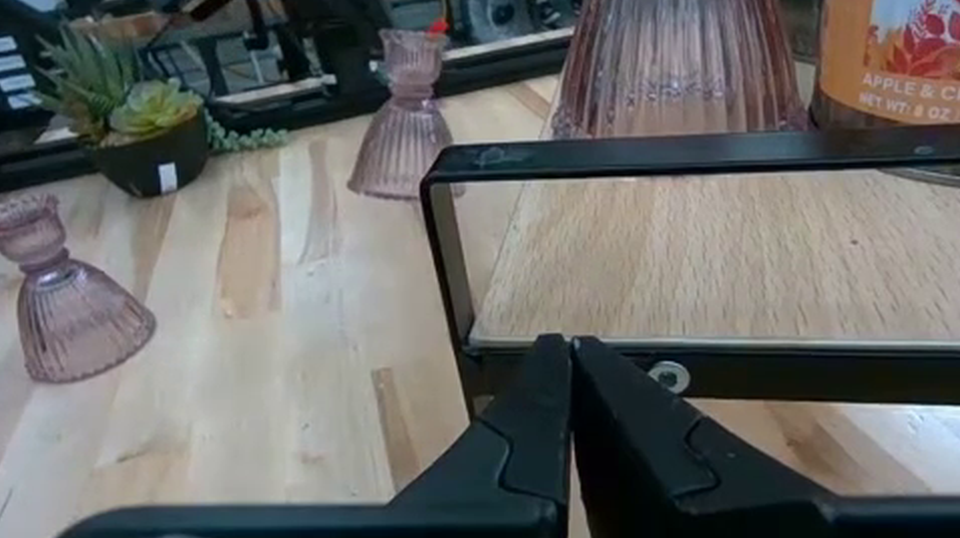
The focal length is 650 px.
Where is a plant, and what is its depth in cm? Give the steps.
Position in the image: (95, 73)
Edge pixels: (48, 56), (122, 100)
Span in the image = √((122 − 48)² + (100 − 56)²) = 86 px
Physical span ≈ 7.4 cm
Distance from the camera = focal length × physical span ÷ span in the image = 650 × 7.4 ÷ 86 = 55.9 cm
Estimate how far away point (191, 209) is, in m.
0.54
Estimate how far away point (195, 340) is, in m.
0.38
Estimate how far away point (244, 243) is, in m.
0.48
